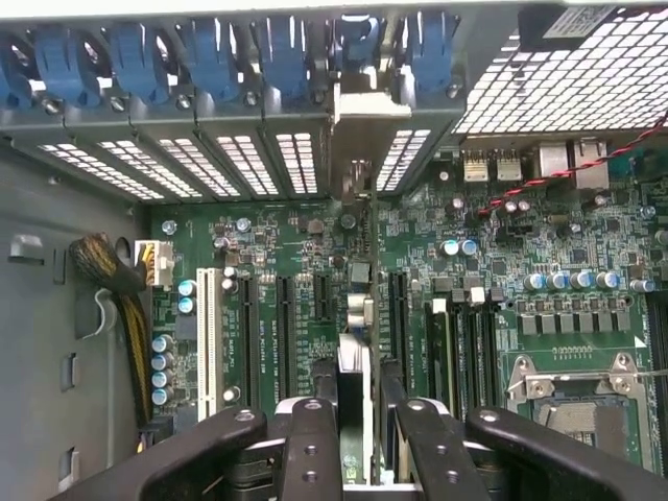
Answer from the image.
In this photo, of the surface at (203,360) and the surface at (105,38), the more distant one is the surface at (203,360).
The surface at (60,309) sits 16.0 cm from the camera.
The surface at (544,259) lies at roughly 22.6 cm from the camera.
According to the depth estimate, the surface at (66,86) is 11.3 cm from the camera.
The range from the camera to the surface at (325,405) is 10.9 cm.
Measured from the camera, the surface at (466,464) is 7.9 cm away.
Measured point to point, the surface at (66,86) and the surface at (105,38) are 1.8 cm apart.
